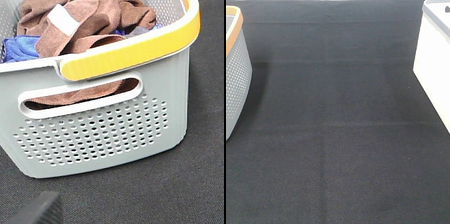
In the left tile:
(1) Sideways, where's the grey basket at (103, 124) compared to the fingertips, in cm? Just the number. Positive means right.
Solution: -5
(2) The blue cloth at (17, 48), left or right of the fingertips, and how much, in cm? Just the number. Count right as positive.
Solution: -19
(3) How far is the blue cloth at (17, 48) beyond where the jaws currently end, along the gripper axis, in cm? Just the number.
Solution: 40
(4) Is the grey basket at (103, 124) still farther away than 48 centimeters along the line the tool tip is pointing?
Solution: No
